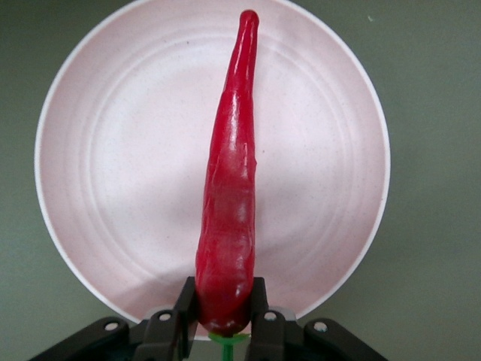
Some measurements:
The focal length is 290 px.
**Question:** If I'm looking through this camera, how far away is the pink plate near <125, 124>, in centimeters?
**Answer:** Somewhere near 17.5 centimeters.

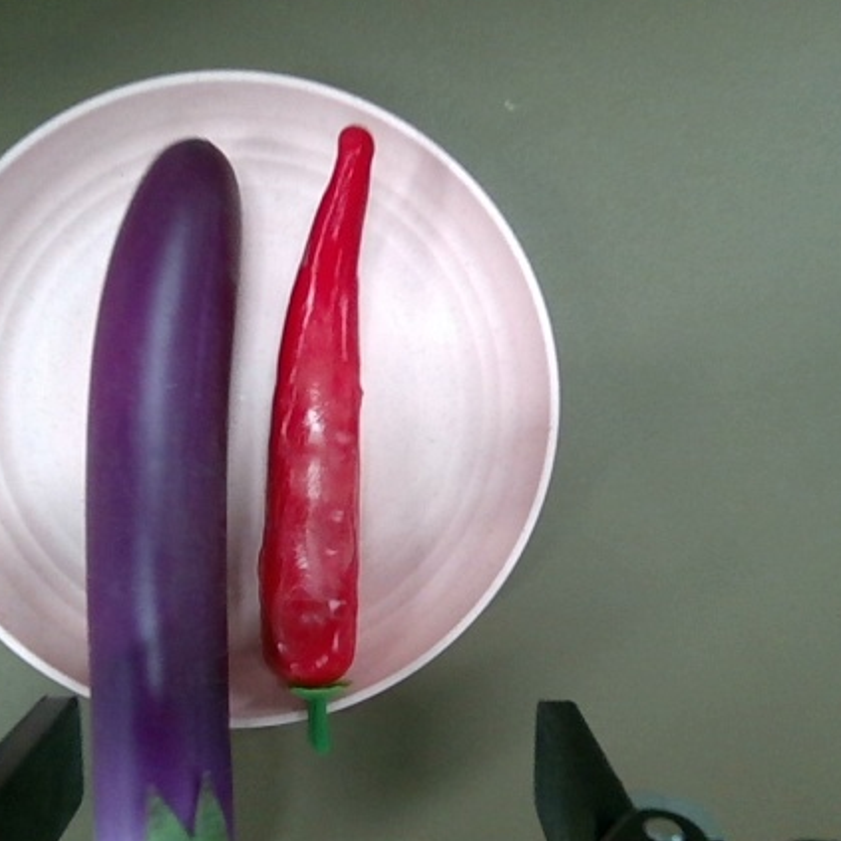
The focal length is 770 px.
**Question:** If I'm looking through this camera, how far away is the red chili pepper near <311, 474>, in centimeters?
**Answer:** Somewhere near 22.7 centimeters.

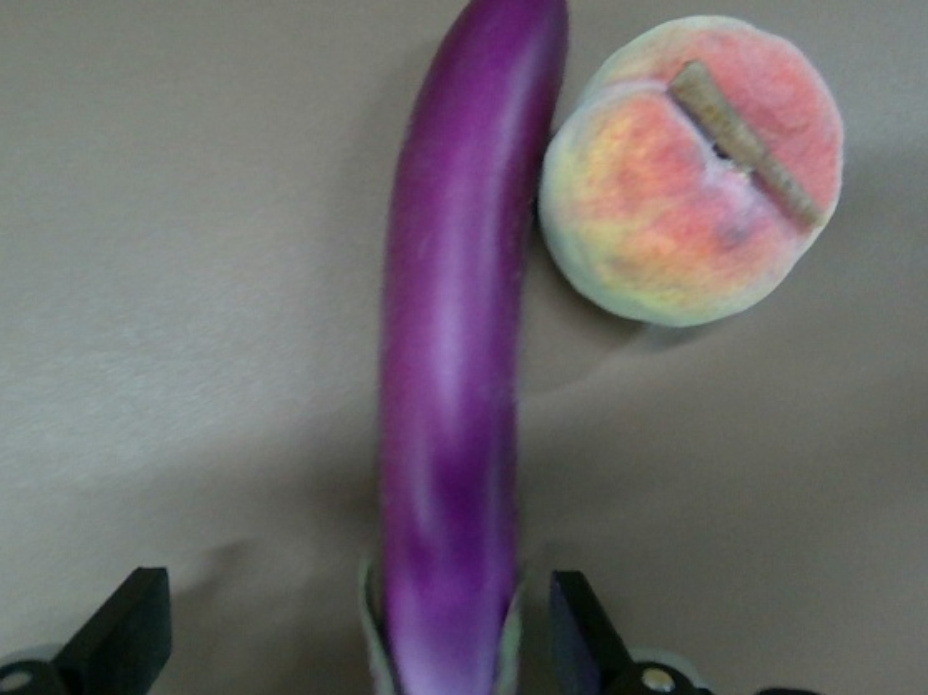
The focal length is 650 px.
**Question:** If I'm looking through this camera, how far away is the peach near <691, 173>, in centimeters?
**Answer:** Somewhere near 13.6 centimeters.

